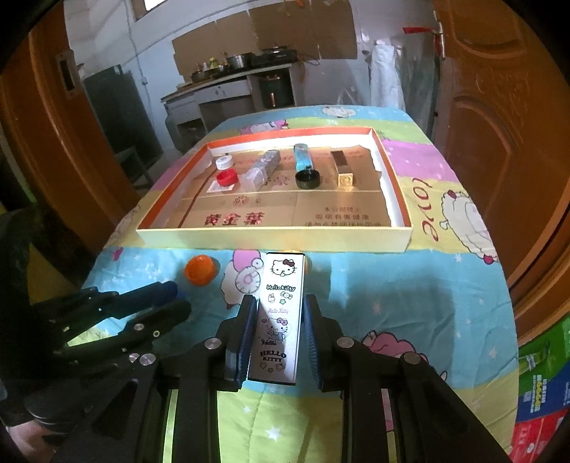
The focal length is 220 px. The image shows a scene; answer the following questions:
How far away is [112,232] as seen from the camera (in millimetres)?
302

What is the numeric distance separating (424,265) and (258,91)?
5.792 feet

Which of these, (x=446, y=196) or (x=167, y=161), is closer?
(x=446, y=196)

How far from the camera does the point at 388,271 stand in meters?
0.172

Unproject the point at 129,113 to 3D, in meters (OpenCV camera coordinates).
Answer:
(-1.828, -1.586, 1.839)

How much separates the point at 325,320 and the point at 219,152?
0.372 metres

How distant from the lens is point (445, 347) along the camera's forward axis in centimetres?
11.8

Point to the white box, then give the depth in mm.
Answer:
(280, 313), 115 mm

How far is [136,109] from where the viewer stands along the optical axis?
6.217ft

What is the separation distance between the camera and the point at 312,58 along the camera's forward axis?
1.380 m

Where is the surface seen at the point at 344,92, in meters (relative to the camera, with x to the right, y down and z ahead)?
(0.382, -0.910, 1.053)

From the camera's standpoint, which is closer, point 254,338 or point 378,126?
point 254,338

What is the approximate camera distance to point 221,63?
1.542 m

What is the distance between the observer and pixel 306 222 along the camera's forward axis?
22.5cm

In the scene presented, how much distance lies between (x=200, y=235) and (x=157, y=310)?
9.5 cm

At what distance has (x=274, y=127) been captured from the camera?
1.451 ft

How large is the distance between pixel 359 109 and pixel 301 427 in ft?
2.056

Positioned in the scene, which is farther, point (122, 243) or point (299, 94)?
point (299, 94)
